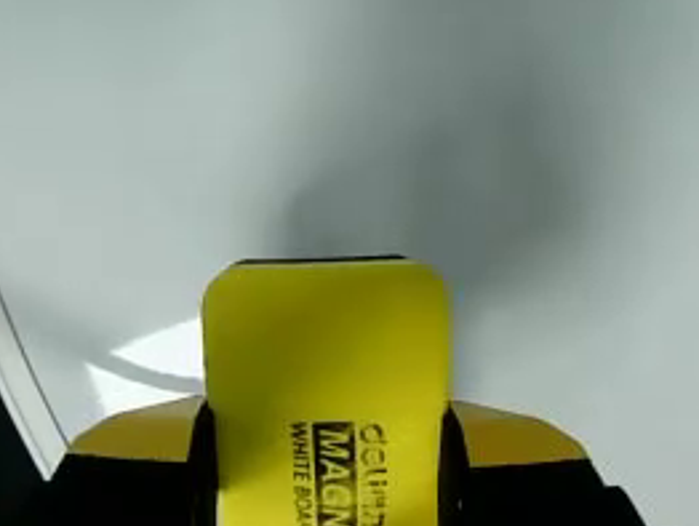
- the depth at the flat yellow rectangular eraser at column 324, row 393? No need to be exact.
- Around 10 cm.
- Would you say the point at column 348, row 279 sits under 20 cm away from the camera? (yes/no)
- yes
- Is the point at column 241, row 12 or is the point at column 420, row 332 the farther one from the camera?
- The point at column 241, row 12 is further away.
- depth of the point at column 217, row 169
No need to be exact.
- 17 cm or so.
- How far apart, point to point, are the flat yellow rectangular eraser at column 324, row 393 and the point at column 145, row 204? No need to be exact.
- I get 10 cm.
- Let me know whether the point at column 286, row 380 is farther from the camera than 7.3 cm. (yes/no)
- yes
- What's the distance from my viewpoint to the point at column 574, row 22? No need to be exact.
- About 17 cm.
